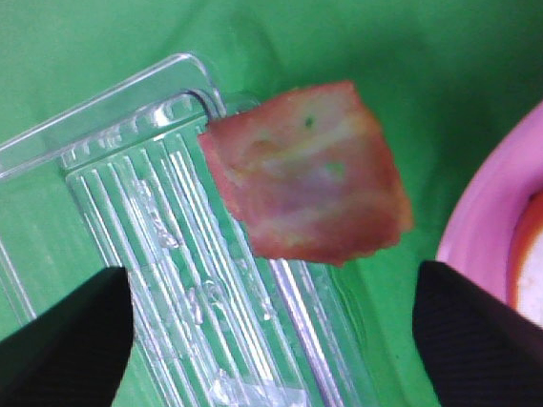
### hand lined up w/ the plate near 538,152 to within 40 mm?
no

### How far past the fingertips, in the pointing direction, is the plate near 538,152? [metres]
0.038

